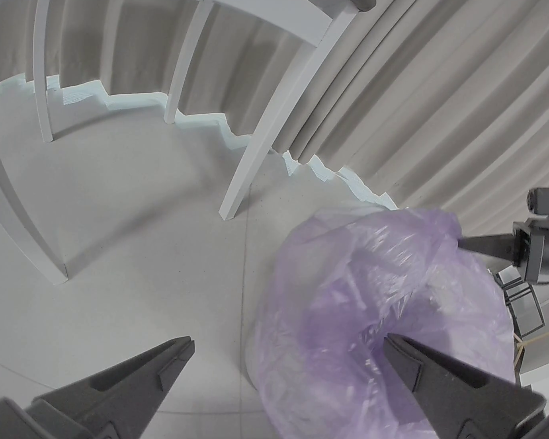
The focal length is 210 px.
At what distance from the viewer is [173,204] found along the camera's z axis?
1.342 feet

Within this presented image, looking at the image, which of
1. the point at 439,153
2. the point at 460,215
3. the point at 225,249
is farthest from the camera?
the point at 460,215

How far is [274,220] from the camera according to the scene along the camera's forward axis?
51.8cm

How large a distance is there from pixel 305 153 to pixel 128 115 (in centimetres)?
56.4

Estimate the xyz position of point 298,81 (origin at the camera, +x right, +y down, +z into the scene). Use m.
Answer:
(0.030, -0.179, 0.240)

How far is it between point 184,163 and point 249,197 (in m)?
0.19

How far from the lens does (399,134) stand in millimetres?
683

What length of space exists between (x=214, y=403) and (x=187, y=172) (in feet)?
1.56

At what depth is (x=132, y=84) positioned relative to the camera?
50.5 centimetres

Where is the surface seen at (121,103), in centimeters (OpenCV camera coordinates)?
(-48.4, -37.8, 52.1)

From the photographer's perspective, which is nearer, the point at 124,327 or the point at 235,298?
the point at 124,327

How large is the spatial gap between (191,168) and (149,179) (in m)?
0.11

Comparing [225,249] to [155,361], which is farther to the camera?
[225,249]

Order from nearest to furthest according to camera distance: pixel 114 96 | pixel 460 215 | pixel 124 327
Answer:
pixel 124 327 < pixel 114 96 < pixel 460 215

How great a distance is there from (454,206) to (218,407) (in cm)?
134.0

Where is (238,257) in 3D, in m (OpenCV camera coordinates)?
(-0.072, 0.077, 0.407)

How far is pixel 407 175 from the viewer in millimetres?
737

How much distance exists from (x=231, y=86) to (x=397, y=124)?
1.968ft

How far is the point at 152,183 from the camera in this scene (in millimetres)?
412

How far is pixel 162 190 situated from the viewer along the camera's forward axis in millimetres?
415

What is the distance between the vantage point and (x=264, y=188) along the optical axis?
0.58 metres

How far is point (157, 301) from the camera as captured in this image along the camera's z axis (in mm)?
287

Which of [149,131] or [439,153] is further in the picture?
[439,153]
